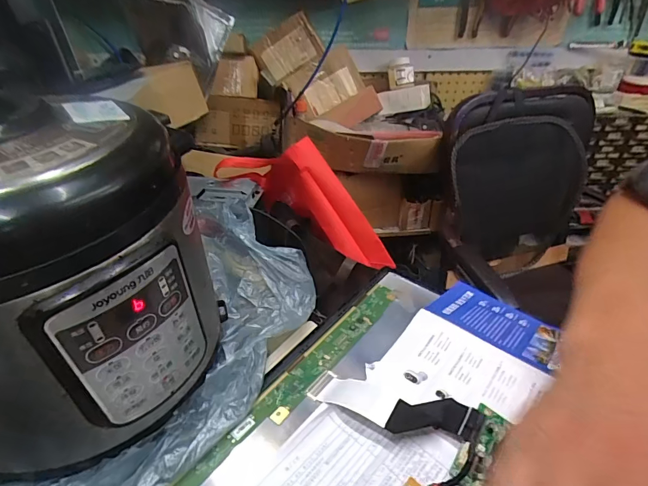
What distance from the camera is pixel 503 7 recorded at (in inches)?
44.03

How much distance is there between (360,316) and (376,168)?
0.665 meters

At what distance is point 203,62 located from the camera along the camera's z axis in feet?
3.195

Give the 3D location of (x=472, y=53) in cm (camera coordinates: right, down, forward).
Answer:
(46.2, -58.7, 123.3)

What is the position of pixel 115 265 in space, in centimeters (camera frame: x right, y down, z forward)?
(-14.2, 1.5, 27.1)

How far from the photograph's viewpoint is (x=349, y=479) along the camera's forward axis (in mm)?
342

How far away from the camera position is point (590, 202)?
1377 millimetres

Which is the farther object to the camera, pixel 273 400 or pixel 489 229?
pixel 489 229

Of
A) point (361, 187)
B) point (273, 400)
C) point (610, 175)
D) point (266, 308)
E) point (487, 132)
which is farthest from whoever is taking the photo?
point (610, 175)

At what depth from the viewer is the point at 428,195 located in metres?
1.207

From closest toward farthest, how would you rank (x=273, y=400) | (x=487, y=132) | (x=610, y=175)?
(x=273, y=400), (x=487, y=132), (x=610, y=175)

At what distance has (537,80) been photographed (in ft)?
3.973

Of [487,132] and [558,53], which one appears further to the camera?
[558,53]

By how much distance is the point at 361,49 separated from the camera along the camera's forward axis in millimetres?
1174

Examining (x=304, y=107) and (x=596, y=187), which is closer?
(x=304, y=107)

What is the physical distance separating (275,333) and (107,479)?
196 millimetres

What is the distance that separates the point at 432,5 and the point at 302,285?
1.044m

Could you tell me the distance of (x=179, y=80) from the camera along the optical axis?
615mm

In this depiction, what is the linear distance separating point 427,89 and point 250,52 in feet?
1.639

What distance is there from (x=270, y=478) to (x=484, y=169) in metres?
0.988

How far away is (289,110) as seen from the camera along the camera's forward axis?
1.081 metres

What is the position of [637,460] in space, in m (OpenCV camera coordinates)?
(0.124, 0.086, 0.158)

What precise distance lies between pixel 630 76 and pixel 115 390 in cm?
151.6
